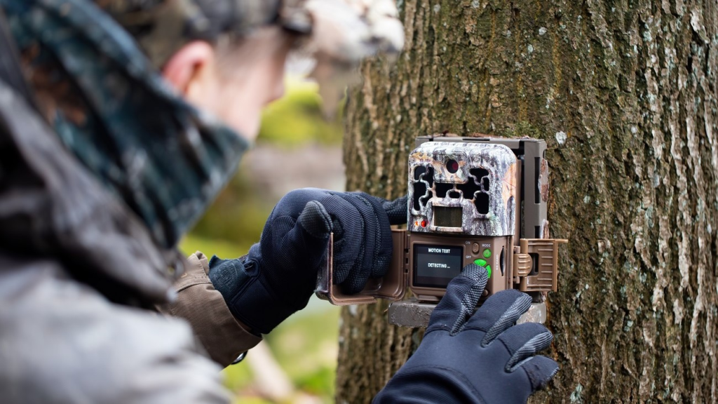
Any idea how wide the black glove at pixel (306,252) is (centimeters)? 11.0 cm
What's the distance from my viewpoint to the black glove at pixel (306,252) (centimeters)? 95.8 cm
